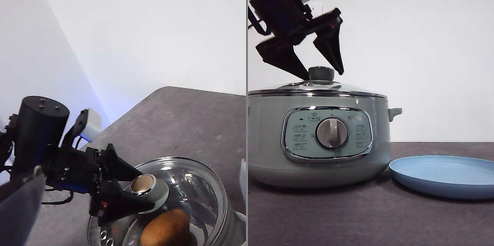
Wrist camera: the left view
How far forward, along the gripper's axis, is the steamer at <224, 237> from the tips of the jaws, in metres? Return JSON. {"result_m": 0.199}
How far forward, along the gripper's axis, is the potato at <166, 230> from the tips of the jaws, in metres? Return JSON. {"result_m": 0.269}
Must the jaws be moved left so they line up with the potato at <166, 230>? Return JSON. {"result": false}
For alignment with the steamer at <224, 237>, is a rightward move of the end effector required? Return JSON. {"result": true}
